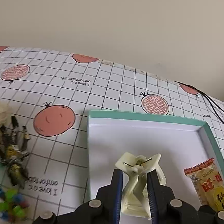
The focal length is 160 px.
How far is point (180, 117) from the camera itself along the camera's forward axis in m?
0.266

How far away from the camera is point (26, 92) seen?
0.896ft

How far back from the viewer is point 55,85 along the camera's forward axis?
29.9 cm

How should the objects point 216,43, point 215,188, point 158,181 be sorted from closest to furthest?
point 158,181 < point 215,188 < point 216,43

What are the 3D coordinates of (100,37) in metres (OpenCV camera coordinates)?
(-0.037, -0.207, 0.406)

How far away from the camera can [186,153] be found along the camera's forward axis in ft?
0.811

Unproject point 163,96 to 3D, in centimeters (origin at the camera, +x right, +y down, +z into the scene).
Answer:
(11.7, -3.8, 34.9)

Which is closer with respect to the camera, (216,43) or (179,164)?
(179,164)

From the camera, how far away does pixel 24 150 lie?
18.0 cm

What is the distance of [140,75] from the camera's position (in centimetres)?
38.3

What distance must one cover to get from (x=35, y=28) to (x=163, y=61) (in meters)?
0.394

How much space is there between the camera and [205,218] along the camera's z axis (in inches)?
2.19

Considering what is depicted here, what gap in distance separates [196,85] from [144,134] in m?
0.326

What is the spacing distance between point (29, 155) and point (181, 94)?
0.362 m

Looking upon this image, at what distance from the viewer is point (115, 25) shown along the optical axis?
37.7 centimetres

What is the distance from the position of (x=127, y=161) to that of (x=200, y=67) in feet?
1.385

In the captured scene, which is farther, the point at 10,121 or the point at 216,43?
the point at 216,43

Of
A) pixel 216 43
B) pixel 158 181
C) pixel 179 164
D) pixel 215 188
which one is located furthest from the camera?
pixel 216 43

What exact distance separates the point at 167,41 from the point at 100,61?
188mm

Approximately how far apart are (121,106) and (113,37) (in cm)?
22.3

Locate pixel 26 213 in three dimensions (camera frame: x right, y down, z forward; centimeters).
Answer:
(-11.1, 11.6, 14.2)

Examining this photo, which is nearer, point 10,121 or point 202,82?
point 10,121

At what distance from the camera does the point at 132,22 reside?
0.365m
